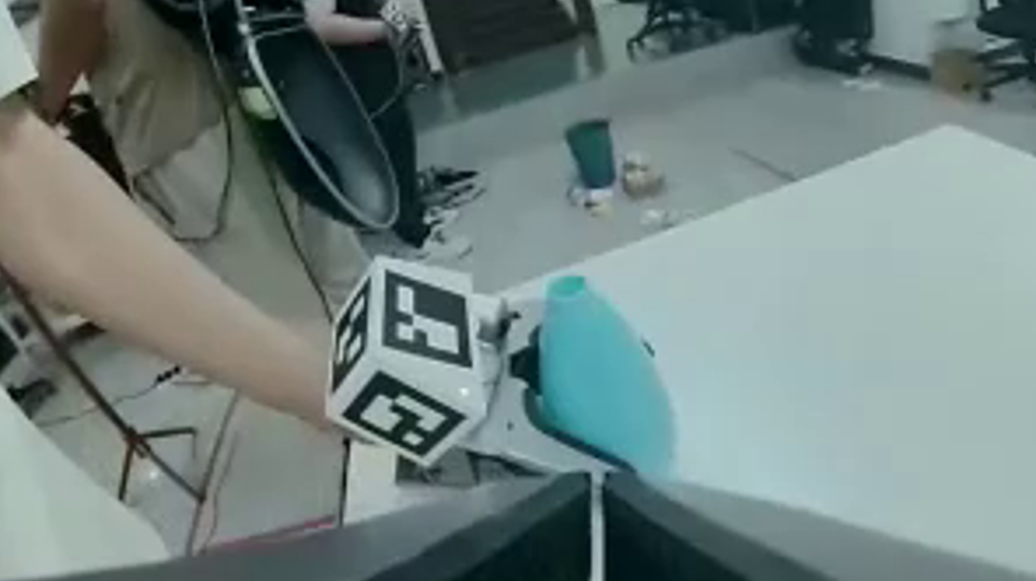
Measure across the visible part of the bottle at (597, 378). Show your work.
Actual size ≈ 7.6 cm
Edges: (537, 378), (659, 378)
Apparent size = 659 − 537 = 122 px
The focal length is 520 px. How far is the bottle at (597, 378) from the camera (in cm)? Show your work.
Depth = focal length × actual size / apparent size = 520 × 7.6 / 122 = 32.4 cm
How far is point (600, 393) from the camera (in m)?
0.29
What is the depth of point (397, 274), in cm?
27.4
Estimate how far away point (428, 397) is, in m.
0.23
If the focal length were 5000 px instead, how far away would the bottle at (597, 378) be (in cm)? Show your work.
Depth = focal length × actual size / apparent size = 5000 × 7.6 / 122 = 311.5 cm
